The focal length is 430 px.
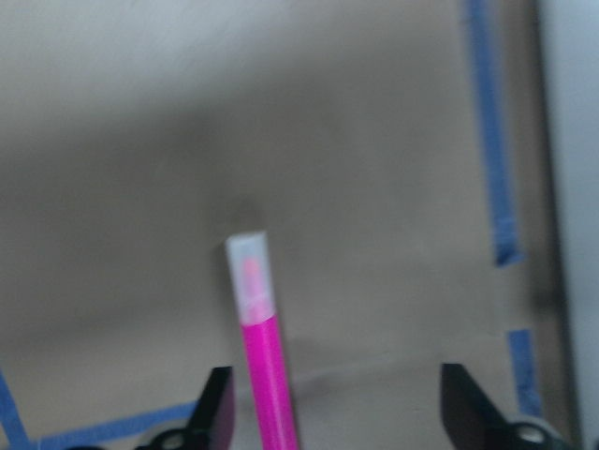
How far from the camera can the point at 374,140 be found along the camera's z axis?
0.177 metres

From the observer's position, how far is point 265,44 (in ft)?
0.558

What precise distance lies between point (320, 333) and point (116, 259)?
0.096 m

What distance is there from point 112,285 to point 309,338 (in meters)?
0.090

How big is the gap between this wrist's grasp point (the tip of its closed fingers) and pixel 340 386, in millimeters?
44

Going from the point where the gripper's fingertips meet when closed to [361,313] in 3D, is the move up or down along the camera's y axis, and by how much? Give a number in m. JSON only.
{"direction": "up", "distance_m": 0.019}

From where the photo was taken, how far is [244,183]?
0.182m

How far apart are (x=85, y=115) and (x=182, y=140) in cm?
4.1

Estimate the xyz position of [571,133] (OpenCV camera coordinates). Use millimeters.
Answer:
(106, -37, 170)

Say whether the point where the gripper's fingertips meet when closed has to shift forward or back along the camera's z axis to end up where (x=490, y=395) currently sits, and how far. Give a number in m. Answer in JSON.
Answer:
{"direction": "back", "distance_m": 0.031}

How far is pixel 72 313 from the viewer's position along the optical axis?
0.195 m

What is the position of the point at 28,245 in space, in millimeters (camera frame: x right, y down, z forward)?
(-119, 8, 189)

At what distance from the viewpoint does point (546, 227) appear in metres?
0.183

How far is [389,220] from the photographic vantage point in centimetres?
18.4

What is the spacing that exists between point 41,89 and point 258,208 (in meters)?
0.100

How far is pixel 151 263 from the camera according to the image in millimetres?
190

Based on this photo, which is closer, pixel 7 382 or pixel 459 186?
pixel 459 186

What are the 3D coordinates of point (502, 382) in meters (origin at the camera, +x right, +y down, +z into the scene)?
(0.092, 0.071, 0.198)

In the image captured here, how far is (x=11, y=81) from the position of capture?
0.175 meters

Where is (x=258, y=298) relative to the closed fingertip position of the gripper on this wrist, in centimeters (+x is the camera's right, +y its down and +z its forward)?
(-3.1, -2.7, 2.4)

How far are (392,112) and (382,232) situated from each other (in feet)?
0.164

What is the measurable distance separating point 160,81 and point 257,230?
2.82 inches

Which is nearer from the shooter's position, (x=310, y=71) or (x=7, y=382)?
(x=310, y=71)

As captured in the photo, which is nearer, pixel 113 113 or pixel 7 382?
pixel 113 113

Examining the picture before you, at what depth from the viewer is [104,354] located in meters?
0.199
